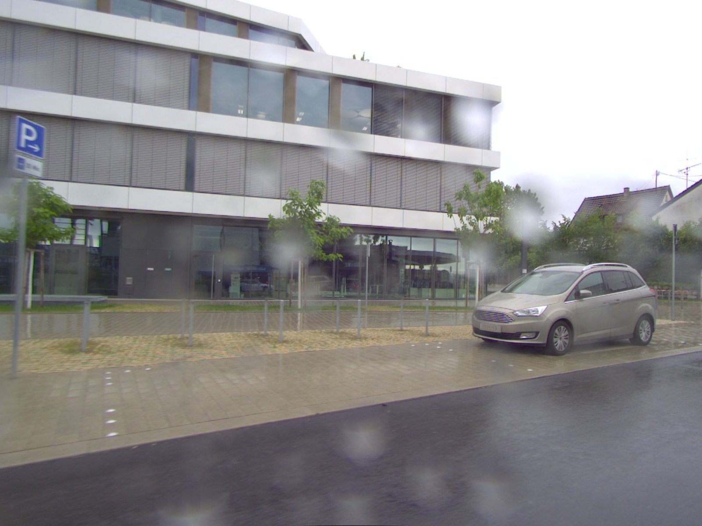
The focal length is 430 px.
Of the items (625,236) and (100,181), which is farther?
(625,236)

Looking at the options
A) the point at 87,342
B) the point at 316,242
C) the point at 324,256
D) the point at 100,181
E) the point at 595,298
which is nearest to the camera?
the point at 87,342

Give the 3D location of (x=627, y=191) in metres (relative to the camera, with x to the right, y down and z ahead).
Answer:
(33.17, -8.27, 51.73)

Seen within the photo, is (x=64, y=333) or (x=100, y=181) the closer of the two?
(x=64, y=333)

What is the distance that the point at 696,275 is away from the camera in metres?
31.1

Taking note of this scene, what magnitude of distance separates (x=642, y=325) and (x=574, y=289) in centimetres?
244

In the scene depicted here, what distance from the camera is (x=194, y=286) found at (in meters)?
24.1

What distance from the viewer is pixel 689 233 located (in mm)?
30727

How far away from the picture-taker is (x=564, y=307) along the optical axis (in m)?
7.85

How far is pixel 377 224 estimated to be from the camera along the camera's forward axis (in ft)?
87.5

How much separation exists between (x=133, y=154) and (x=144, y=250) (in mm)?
4898

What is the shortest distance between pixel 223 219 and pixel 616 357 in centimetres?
2103

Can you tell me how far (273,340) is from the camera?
840 cm

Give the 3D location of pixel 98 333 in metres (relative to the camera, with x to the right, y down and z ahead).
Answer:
(-5.13, 1.38, 8.81)

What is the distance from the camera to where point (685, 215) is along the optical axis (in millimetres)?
37379

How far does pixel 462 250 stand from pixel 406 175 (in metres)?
8.50

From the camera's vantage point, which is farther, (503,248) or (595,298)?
(503,248)

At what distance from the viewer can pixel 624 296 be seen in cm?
878

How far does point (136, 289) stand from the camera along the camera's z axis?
23.3 m

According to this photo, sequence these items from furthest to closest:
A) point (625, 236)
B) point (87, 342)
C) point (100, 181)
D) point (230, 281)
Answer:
point (625, 236) > point (230, 281) > point (100, 181) > point (87, 342)

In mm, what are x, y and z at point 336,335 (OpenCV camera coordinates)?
(-316, 1476, 9170)

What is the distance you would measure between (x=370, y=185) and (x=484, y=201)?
30.5 feet

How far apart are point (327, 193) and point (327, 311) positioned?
42.0ft
